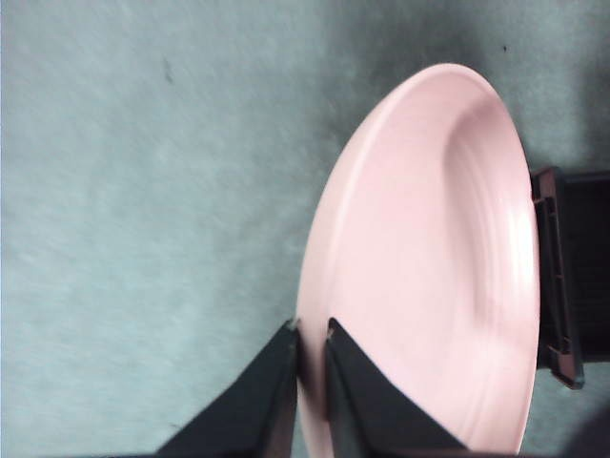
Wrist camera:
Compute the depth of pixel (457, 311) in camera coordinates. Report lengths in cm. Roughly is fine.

Approximately 24cm.

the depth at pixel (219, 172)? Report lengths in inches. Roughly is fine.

Pixel (219, 172) sits about 12in away.

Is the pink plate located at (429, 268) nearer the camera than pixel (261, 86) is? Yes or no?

yes

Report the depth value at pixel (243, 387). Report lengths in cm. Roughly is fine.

That's 9cm.

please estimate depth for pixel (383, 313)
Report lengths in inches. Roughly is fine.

Maybe 7in.

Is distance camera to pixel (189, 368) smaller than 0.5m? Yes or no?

yes

